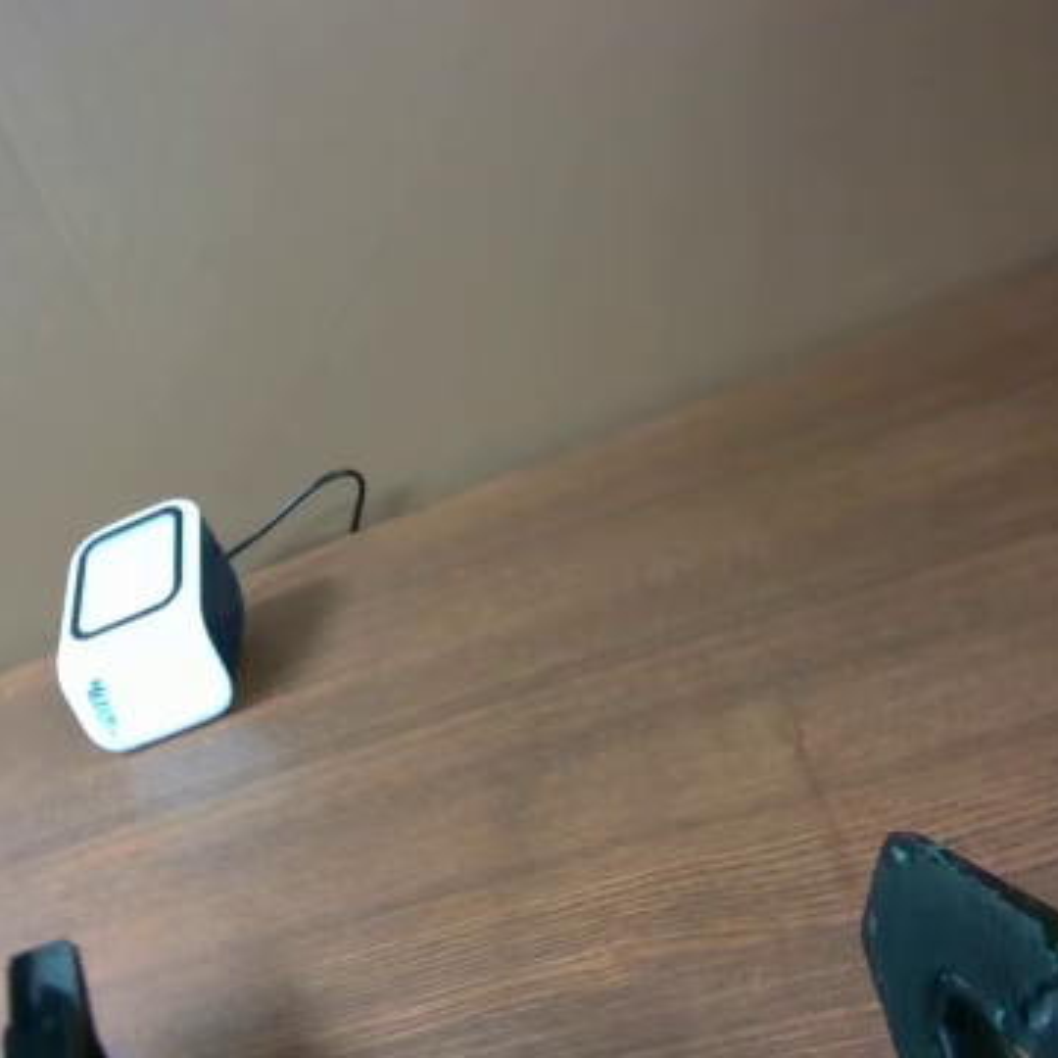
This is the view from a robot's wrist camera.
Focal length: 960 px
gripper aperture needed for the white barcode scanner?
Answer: 0.109 m
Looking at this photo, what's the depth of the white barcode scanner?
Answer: 0.522 m
